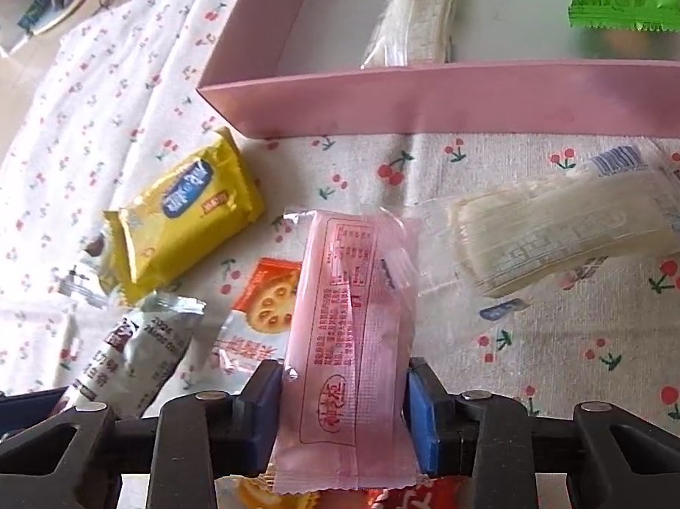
From the camera's viewpoint, the farther of the pink packet at (343, 433) and the pink box at (286, 3) is the pink box.
Side to side, the width of the pink packet at (343, 433) is about three centimetres.
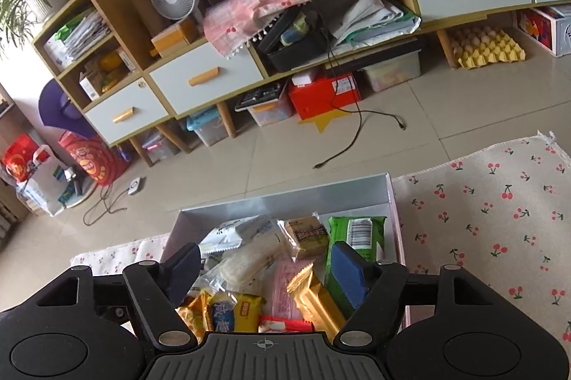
From the camera's viewpoint, the farther of the cherry-print cloth at (508, 212) and the box at (326, 94) is the box.
